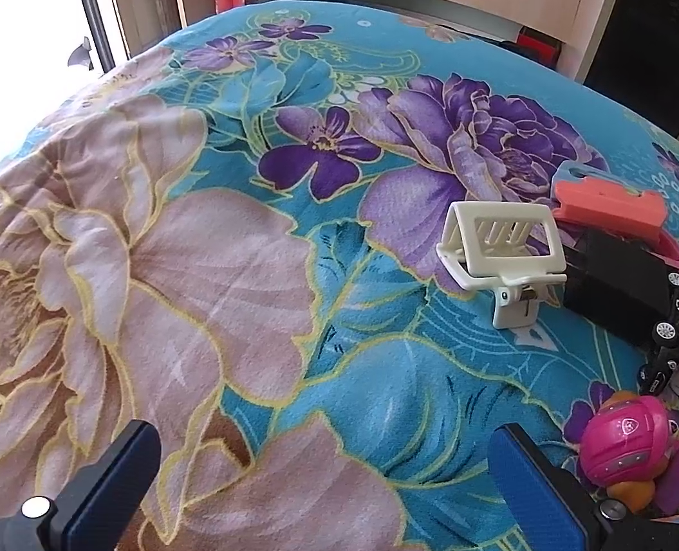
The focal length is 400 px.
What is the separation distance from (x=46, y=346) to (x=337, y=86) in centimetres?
23.7

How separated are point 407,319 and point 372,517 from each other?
0.256 ft

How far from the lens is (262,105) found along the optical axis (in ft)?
0.745

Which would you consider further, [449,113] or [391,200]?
[449,113]

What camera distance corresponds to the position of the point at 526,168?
0.224m

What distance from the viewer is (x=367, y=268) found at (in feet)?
0.556

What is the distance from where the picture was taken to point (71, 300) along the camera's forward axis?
150 millimetres

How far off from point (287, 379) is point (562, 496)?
0.328 ft

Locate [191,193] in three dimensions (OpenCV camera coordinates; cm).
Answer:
(-7.4, -4.2, 18.6)

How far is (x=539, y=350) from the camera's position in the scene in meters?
0.152

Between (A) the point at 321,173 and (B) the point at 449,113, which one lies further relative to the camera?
(B) the point at 449,113

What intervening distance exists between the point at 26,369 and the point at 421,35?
0.399 m

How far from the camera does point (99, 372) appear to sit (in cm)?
13.5

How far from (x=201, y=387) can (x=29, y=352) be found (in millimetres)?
88

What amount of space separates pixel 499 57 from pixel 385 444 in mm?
361

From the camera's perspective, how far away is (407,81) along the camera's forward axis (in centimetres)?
26.8

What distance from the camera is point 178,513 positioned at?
109mm

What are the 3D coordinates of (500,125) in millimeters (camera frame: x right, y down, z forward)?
(112, -106, 246)

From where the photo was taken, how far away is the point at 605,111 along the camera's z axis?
28.3cm

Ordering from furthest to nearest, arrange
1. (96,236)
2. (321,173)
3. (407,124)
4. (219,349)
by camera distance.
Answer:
(407,124)
(321,173)
(96,236)
(219,349)

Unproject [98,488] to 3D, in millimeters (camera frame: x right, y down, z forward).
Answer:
(-56, 48, 69)

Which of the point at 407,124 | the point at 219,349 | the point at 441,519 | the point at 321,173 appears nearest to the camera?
the point at 441,519

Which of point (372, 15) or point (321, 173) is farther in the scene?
point (372, 15)
